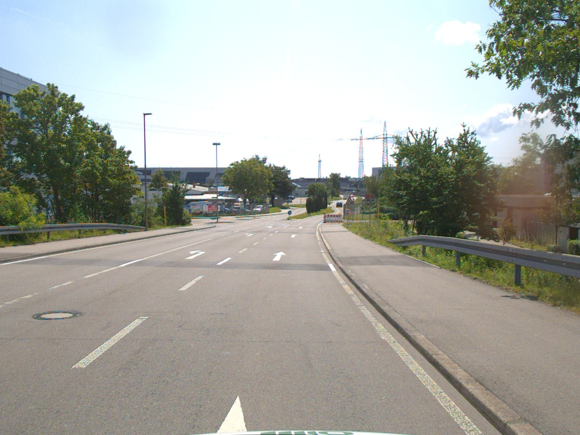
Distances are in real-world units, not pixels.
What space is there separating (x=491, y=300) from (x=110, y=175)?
3465 cm

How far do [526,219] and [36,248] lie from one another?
137ft

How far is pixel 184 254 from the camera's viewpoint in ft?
69.5

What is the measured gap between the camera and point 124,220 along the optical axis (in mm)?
43037

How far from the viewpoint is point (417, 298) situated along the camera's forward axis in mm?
9959

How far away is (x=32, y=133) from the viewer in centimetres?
3112

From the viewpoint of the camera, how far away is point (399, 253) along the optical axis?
811 inches

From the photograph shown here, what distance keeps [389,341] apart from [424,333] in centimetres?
45

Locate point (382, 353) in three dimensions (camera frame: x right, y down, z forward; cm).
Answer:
(103, 144, 655)

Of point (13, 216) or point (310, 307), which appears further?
point (13, 216)

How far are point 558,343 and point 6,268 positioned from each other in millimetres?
13619

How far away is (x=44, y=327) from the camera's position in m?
7.64

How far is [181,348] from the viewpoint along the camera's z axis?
6.64 meters

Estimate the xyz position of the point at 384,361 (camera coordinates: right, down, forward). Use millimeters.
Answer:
(990, 1440, 6167)

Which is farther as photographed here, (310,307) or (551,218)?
(551,218)

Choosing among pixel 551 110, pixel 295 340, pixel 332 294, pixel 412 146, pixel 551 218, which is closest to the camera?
pixel 295 340

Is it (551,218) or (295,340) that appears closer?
(295,340)

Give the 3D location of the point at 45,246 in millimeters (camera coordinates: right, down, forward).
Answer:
(-9732, 1102, 23053)

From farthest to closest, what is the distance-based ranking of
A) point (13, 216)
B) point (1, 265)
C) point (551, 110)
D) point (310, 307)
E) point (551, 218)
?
1. point (551, 218)
2. point (13, 216)
3. point (1, 265)
4. point (551, 110)
5. point (310, 307)

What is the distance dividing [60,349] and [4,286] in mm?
6017

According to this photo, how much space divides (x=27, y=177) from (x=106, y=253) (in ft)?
46.8

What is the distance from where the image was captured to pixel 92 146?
121 ft

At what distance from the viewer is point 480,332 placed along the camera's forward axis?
7094 millimetres
